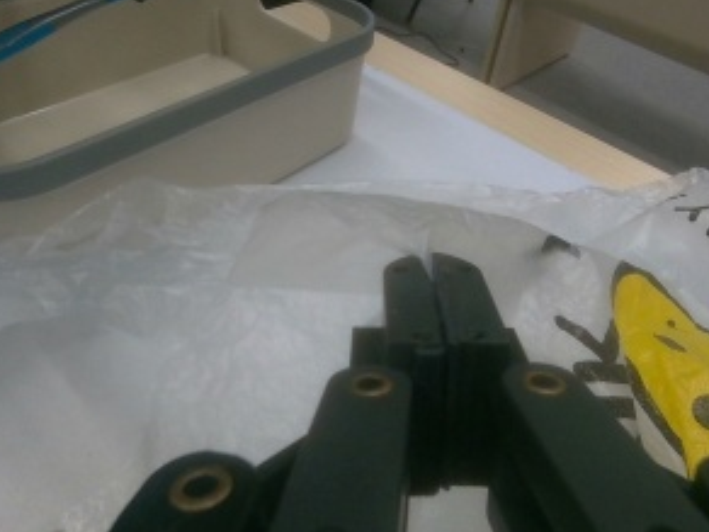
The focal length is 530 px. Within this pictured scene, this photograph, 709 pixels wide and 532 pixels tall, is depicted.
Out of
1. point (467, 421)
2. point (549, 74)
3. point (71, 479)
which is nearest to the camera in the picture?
point (467, 421)

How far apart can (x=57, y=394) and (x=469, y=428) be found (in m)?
0.23

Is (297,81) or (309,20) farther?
(309,20)

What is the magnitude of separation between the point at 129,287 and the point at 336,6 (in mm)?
235

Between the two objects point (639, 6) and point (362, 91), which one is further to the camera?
point (639, 6)

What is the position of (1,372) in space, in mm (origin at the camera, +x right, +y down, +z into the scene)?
(-165, 50, 255)

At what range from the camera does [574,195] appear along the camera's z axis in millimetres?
309

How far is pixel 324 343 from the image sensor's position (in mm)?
275

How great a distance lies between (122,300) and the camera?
28.1cm

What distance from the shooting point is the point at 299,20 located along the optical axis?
46.2 centimetres

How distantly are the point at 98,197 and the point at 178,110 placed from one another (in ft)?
0.19

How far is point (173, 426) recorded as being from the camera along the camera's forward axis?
0.24 meters

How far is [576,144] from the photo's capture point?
0.46m

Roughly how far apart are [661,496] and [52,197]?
255 millimetres

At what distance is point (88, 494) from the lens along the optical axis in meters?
0.22

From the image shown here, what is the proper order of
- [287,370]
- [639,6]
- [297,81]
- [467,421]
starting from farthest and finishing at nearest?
[639,6] → [297,81] → [287,370] → [467,421]

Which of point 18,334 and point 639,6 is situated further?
point 639,6

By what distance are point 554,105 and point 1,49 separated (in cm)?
189.0

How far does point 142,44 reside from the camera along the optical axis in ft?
1.40

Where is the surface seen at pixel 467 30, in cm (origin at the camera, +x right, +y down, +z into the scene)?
(47.7, -99.2, 218.9)

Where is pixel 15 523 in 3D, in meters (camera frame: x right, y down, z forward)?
(-0.132, 0.100, 0.212)

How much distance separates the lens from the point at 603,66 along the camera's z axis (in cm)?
210.8

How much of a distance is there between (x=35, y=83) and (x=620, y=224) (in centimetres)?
40.2
